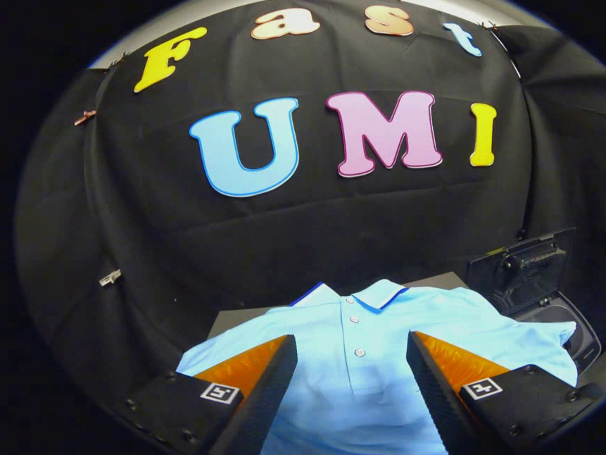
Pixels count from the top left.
What's the z-distance of point x=436, y=153 from the camera in inches?
25.0

What's the z-distance of point x=255, y=108 from the camera in inches?
22.4

What's the z-distance of point x=444, y=247 from the camera in inches?
29.9

What's the z-distance of point x=531, y=151 from the camera in inches?
23.4

What's the z-distance of point x=177, y=277 from the camera in inches?
29.2

What's the z-distance of point x=452, y=163 from the camera in inches?
25.4

Any idea how far point x=255, y=108 is from point x=444, y=247 in inches?
33.7

